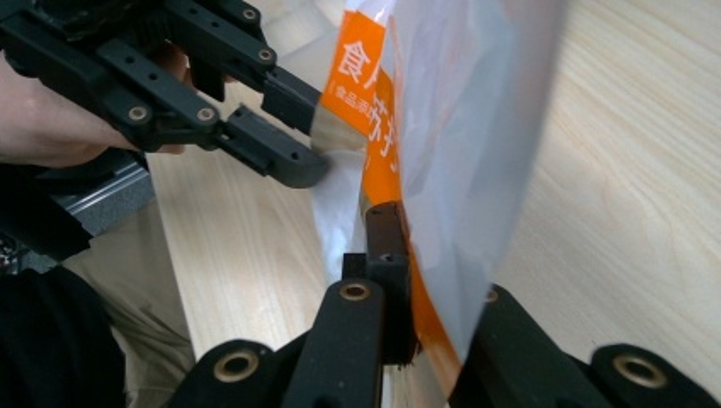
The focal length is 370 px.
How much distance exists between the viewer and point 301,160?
5.83 inches

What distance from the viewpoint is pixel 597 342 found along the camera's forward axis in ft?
0.558

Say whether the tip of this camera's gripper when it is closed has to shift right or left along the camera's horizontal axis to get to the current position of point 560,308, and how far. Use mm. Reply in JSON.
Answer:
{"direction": "right", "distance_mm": 89}

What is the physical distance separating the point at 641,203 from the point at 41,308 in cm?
43.6

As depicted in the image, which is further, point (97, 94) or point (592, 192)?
point (592, 192)

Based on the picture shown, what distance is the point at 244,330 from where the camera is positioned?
8.34 inches

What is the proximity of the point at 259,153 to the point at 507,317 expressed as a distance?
113 millimetres

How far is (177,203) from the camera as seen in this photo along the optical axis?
271 millimetres

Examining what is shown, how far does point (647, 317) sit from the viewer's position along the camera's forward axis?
0.170m

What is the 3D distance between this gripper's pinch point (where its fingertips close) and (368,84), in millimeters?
48

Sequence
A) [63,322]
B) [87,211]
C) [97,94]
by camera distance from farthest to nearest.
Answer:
[87,211]
[63,322]
[97,94]

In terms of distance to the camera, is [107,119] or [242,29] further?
[242,29]

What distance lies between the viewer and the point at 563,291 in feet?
0.603

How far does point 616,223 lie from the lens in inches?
7.62

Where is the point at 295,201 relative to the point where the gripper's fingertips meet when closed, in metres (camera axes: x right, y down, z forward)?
(-0.052, -0.008, 0.135)

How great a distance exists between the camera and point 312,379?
51mm

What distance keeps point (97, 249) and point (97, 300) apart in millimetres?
58

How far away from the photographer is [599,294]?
0.180 m

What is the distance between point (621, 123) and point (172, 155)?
31.7 cm

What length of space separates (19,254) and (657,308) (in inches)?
59.13

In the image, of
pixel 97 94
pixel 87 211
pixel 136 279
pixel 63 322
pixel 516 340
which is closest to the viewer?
pixel 516 340

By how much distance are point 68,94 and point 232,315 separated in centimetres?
13.8

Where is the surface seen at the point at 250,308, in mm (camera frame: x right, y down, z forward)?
(-64, 62, 217)

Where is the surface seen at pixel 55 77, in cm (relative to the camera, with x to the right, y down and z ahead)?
(-11.3, -4.7, 13.6)

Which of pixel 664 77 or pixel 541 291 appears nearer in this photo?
pixel 541 291

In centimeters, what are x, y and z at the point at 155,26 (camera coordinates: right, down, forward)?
(-9.0, -7.8, 16.2)

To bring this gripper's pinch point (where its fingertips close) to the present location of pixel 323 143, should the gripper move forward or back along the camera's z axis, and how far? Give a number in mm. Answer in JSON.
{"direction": "forward", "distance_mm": 48}
